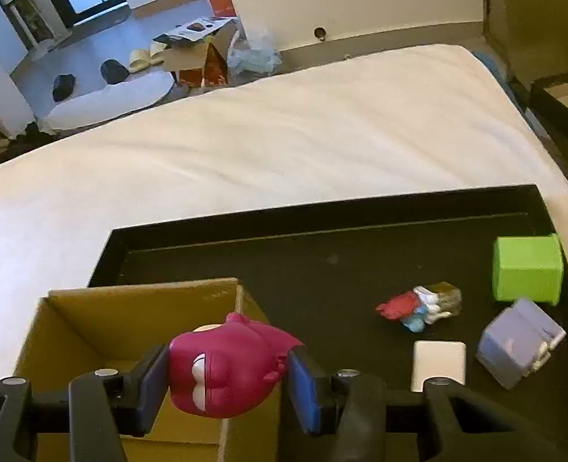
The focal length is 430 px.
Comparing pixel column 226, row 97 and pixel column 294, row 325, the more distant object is pixel column 226, row 97.
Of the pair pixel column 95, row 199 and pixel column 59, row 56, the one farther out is pixel column 59, row 56.
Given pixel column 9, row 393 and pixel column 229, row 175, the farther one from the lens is pixel column 229, row 175.
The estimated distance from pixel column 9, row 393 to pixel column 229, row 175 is 38.9 cm.
